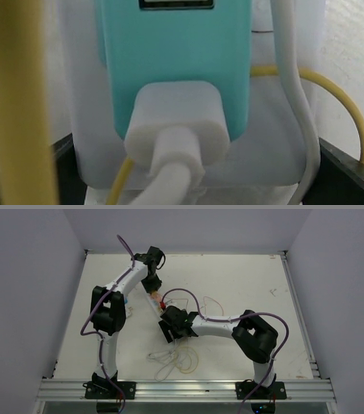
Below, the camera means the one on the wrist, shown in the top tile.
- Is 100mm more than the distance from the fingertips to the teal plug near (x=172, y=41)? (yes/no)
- Yes
